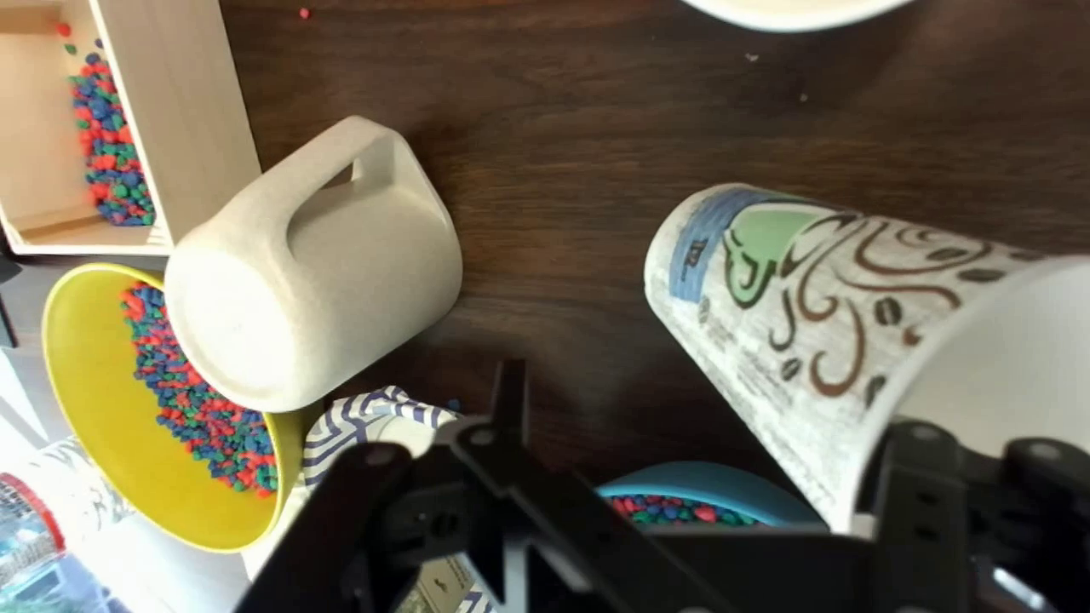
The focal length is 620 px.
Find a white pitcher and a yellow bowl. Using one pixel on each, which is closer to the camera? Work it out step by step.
White pitcher: at (375, 248), depth ≈ 25.8 cm
Yellow bowl: at (93, 366), depth ≈ 38.3 cm
Comparison: 25.8 < 38.3
Closer to the camera: white pitcher
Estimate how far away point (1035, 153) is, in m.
0.200
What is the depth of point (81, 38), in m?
0.353
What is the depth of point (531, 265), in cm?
29.5
